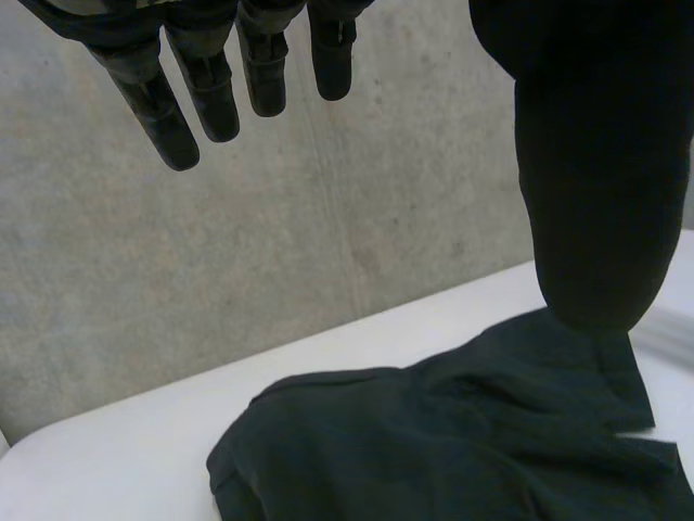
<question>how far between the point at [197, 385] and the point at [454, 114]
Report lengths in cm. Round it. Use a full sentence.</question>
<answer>The 3D distance between the point at [197, 385] and the point at [454, 114] comes to 62 cm.</answer>
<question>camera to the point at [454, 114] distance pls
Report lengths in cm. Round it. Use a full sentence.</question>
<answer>Along the camera's viewing axis, the point at [454, 114] is 74 cm out.</answer>
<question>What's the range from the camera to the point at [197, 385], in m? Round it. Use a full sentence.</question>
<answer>The point at [197, 385] lies at roughly 0.66 m from the camera.</answer>
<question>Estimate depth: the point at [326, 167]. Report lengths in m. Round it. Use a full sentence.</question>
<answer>From the lens, the point at [326, 167] is about 0.69 m away.</answer>
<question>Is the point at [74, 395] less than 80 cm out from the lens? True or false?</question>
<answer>true</answer>
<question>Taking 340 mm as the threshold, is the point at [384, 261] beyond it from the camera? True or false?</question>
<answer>true</answer>
